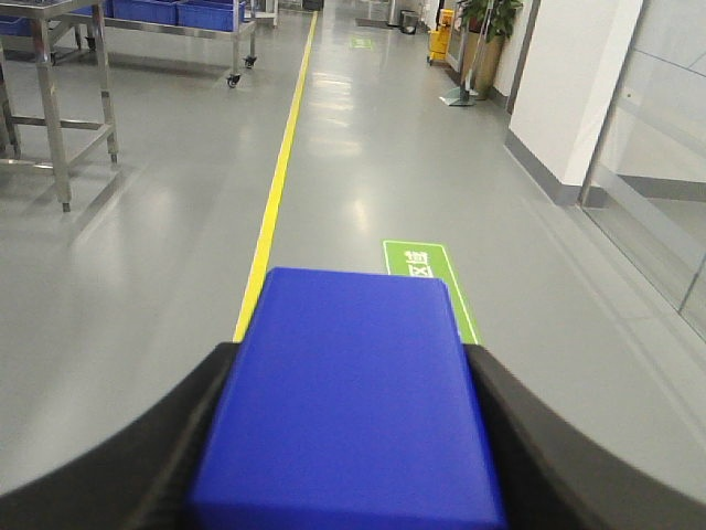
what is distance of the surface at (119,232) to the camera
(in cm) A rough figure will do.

roughly 213cm

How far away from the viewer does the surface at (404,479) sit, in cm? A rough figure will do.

roughly 10cm

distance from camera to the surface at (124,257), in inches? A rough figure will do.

roughly 78in

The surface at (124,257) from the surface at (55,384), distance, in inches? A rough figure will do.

roughly 25in

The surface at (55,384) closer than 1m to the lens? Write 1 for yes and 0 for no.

0

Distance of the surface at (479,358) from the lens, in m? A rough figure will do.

roughly 0.12m

